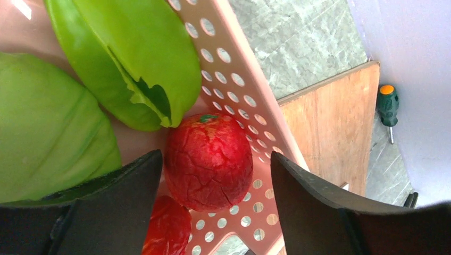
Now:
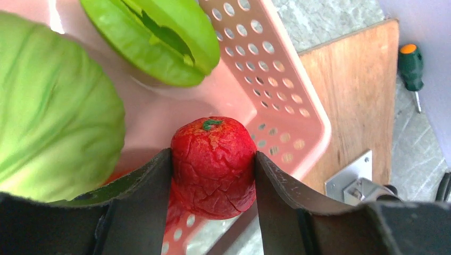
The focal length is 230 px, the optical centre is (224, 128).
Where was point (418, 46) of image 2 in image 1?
[395, 88]
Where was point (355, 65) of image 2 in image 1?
[339, 107]
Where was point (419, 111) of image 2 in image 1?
[392, 143]
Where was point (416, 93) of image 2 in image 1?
[391, 127]
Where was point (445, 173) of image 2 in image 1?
[409, 195]
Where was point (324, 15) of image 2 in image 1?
[312, 59]
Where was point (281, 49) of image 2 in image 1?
[274, 126]
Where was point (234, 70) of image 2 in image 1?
hidden
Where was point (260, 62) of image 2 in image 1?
[249, 126]
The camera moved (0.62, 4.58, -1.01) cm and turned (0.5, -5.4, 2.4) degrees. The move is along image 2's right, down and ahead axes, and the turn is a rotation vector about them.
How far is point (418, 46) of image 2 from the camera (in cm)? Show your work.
Match in image 1: (395, 88)
Lens distortion: small
Without the rotation = (395, 88) rotated by (-0.5, 5.4, -2.4) degrees = (429, 79)
Disparity in y = 79 - 46 = 33 px
Pixels from centre = 79 - 128 = -49 px
Depth = (focal length * move down - pixels from centre * move ahead) / disparity = (230 * 4.58 - (-49) * (-1.01)) / 33 = (1053.4 - 49.49) / 33 = 1003.91 / 33 = 30.4 cm
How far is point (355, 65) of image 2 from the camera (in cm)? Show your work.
Match in image 1: (339, 107)
Lens distortion: small
Without the rotation = (339, 107) rotated by (-0.5, 5.4, -2.4) degrees = (366, 102)
Disparity in y = 102 - 65 = 37 px
Pixels from centre = 102 - 128 = -26 px
Depth = (focal length * move down - pixels from centre * move ahead) / disparity = (230 * 4.58 - (-26) * (-1.01)) / 37 = (1053.4 - 26.26) / 37 = 1027.14 / 37 = 27.8 cm
